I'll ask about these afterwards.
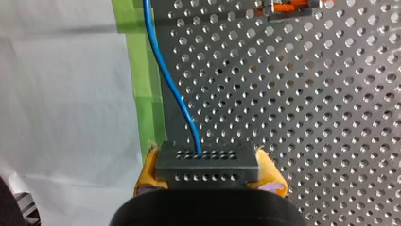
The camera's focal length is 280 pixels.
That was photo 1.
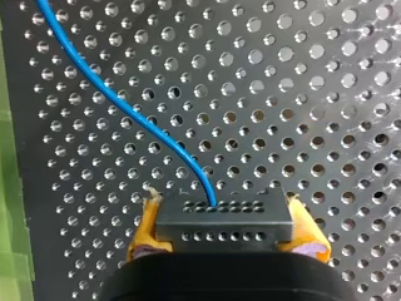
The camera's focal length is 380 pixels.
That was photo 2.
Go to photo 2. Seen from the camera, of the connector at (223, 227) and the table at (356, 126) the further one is the table.
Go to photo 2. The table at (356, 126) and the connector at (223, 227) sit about 17.0 cm from each other.
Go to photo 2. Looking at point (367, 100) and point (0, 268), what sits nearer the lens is point (367, 100).
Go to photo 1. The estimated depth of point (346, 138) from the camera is 32.8 cm.
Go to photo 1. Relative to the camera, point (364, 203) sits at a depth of 34.9 cm.
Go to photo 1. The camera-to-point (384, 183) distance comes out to 33.4 cm.
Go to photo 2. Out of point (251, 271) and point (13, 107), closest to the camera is point (251, 271).
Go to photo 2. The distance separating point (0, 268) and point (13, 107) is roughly 15.4 cm.
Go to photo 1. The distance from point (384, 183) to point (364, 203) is 3.6 cm.
